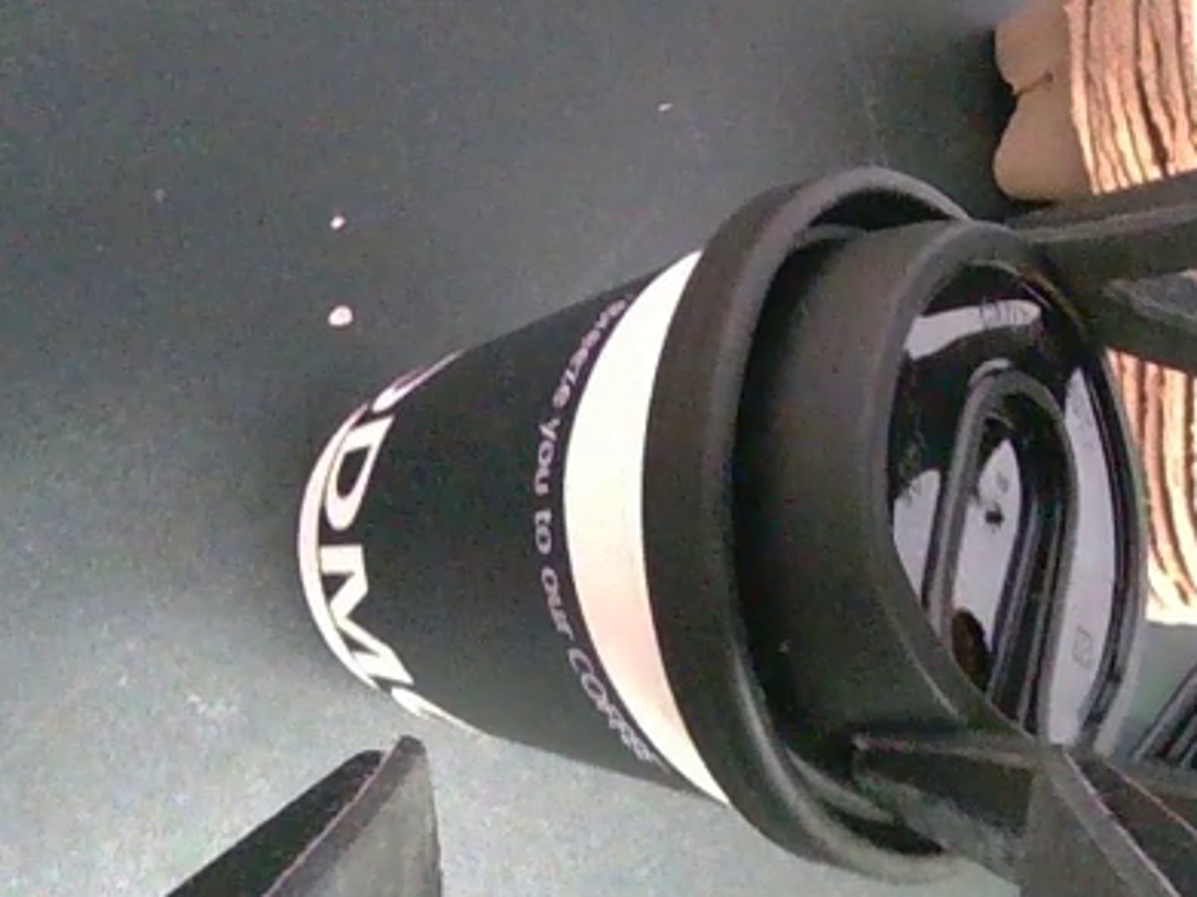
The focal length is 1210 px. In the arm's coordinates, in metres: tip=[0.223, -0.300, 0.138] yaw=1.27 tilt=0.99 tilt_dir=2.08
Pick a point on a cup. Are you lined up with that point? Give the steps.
Cup: at (509, 552)
Going straight down, the gripper lands at: (128, 731)
Error right in the image ≈ 0.014 m
Error up in the image ≈ 0.024 m
Image right, in the arm's axes = (cos(yaw), sin(yaw)) = (cos(1.27), sin(1.27)) = (0.296, 0.955)
Image up, in the arm's axes = (-sin(yaw), cos(yaw)) = (-0.955, 0.296)
Move = error right · image right + error up · image up = 0.014 · (0.296, 0.955) + 0.024 · (-0.955, 0.296) = (-0.019, 0.020) m
Target = tip + move = (0.223, -0.300) + (-0.019, 0.020) = (0.204, -0.280) m
Length of the move = √((-0.019)² + 0.020²) = 0.028 m
Lined up (within 0.02 m)? 0.028 ≥ 0.02, so no
